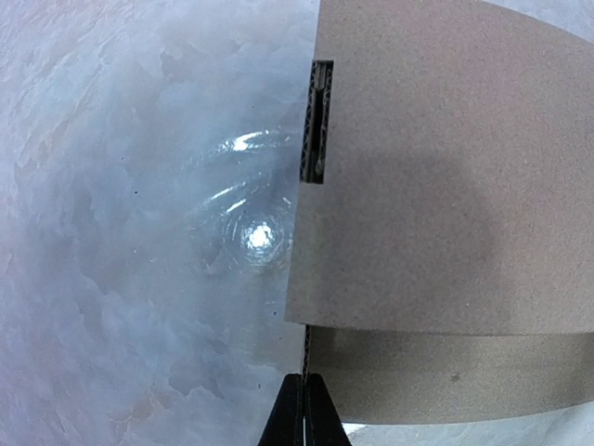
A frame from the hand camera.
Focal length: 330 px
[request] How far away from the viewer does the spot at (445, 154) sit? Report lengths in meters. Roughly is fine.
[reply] 0.07 meters
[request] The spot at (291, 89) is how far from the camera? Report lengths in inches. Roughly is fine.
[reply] 5 inches
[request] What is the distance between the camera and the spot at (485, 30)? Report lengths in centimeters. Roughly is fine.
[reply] 7 centimeters
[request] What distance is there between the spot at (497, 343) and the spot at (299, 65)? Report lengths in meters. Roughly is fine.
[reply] 0.14 meters
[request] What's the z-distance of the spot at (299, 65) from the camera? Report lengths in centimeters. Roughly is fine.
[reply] 13 centimeters
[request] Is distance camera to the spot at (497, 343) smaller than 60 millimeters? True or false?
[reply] False
